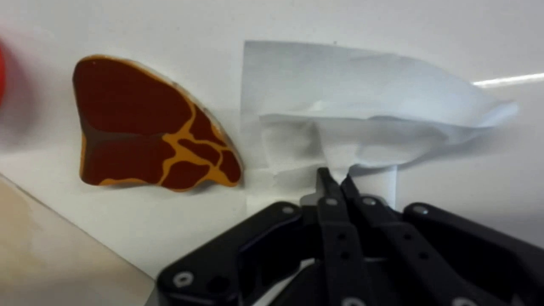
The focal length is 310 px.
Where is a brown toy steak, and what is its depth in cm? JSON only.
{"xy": [132, 119], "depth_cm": 15.2}
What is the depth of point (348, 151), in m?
0.160
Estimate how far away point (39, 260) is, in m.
0.147
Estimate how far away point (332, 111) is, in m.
0.156
